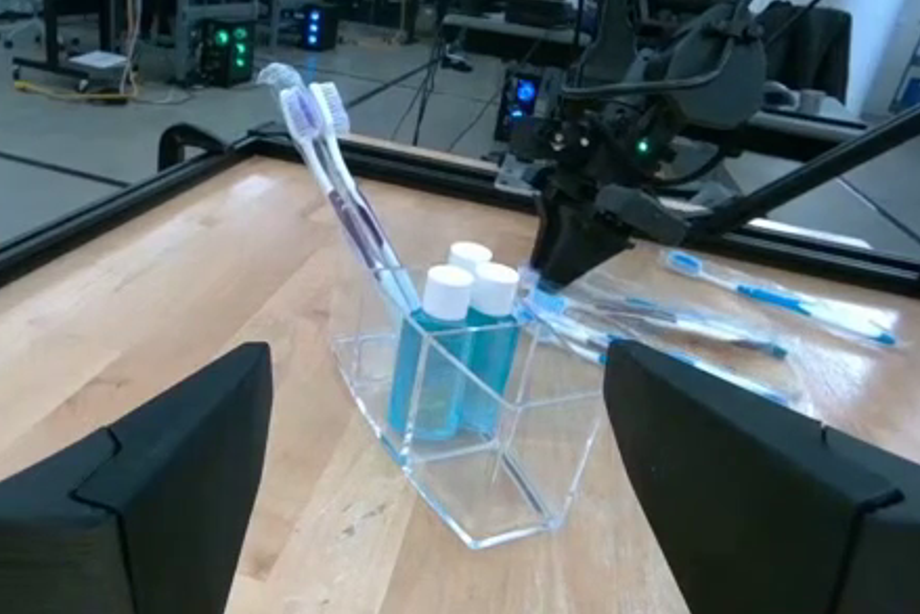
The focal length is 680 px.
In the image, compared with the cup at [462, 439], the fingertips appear higher.
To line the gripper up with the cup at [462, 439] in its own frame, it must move 0.161 m down.
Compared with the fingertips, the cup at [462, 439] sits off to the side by 0.036 m to the right.
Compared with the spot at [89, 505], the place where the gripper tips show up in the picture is higher.
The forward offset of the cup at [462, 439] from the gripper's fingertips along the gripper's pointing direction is 0.203 m.
